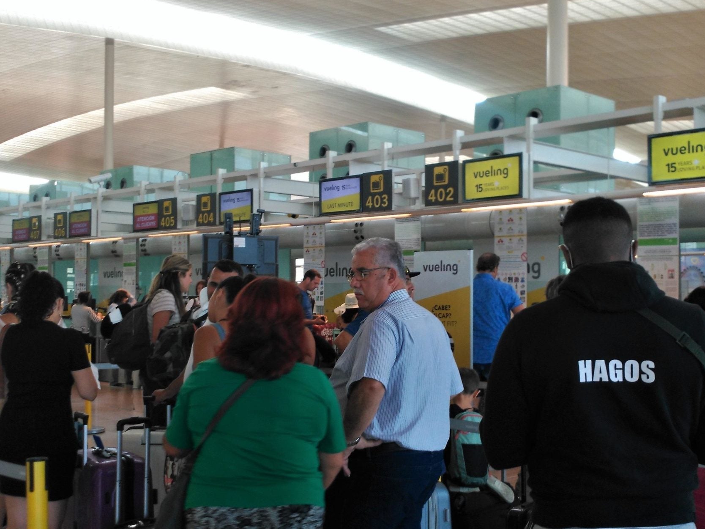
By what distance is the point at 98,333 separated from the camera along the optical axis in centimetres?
1381

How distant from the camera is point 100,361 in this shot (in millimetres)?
14526

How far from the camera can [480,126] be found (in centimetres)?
1028

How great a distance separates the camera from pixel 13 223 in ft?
59.4

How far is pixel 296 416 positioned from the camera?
261 cm

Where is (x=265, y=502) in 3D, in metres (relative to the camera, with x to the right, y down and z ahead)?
(-0.27, 0.73, 2.59)

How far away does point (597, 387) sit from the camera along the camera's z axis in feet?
6.33

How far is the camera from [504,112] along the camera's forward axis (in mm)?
10112

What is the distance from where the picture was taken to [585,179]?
11.2 metres

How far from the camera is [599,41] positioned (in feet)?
70.5

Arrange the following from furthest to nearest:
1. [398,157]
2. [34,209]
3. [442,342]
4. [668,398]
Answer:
[34,209]
[398,157]
[442,342]
[668,398]

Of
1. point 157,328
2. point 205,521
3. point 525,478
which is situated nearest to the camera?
point 205,521

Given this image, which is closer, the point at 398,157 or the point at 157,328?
the point at 157,328

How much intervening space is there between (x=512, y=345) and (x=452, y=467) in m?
3.02

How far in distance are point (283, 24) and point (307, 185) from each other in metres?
9.90

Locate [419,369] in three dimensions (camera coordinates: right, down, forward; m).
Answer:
(0.26, 0.41, 3.32)

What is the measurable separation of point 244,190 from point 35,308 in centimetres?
777

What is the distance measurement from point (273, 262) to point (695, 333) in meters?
5.71

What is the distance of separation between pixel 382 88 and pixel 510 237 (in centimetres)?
1791

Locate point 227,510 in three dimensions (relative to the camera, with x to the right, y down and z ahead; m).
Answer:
(-0.38, 0.75, 2.59)

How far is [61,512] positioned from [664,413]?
314cm

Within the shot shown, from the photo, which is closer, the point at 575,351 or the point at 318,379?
the point at 575,351

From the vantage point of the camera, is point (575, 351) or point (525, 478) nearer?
point (575, 351)
